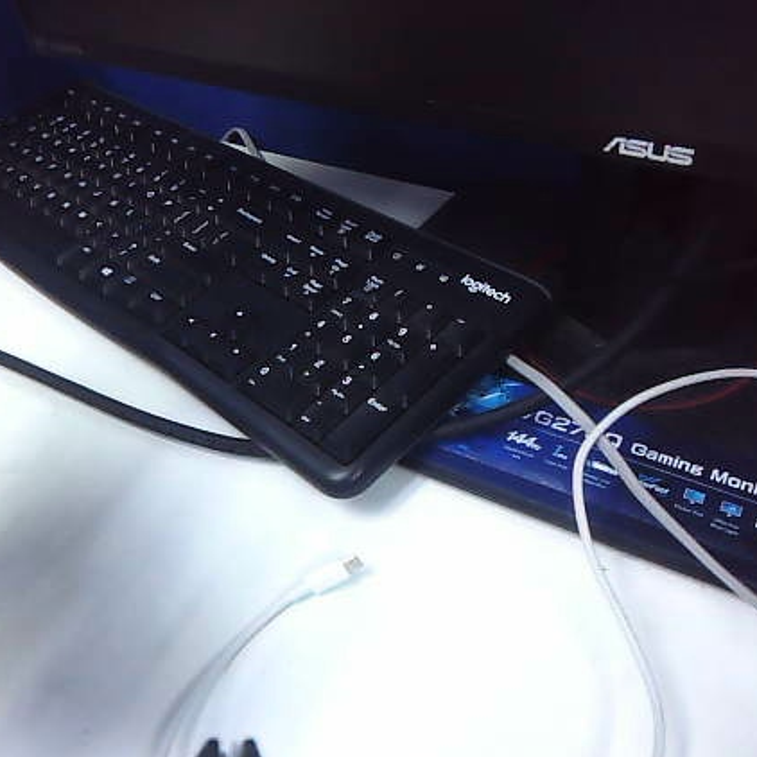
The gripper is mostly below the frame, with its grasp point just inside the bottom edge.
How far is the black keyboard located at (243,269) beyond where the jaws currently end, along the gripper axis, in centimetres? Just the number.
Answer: 36.7
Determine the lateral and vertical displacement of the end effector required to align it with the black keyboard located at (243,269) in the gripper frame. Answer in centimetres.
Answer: left: 3.3; down: 7.9
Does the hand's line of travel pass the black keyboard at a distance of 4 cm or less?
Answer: No
